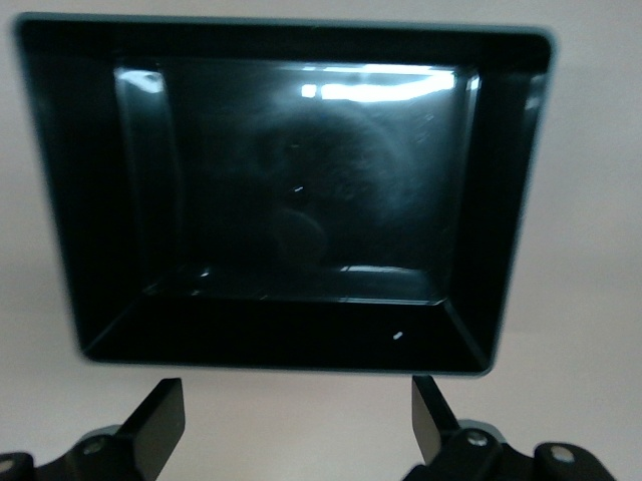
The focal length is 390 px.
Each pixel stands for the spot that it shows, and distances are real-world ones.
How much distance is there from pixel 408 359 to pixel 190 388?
25.4cm

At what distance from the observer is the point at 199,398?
431 millimetres

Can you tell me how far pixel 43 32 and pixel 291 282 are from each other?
10.42 inches

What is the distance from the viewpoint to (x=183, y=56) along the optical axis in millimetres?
316

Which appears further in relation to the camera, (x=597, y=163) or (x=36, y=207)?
(x=36, y=207)

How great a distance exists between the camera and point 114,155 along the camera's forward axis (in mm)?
332

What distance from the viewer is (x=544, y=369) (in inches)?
15.98

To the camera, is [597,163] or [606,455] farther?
[606,455]

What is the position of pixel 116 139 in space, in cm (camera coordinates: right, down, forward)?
(-17.9, -8.9, 33.3)

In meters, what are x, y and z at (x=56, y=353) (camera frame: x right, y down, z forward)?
(-0.289, 0.121, 0.417)

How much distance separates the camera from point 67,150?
0.920 feet

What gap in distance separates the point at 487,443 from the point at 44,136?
1.007 ft

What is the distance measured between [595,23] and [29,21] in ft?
1.296

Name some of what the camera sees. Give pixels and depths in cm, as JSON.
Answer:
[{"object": "box", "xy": [507, 252], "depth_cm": 27.6}]

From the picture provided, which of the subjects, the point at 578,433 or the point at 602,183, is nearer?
the point at 602,183

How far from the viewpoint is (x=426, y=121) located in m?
0.329

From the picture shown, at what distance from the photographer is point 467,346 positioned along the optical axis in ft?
1.050

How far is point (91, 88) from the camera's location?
0.300 m
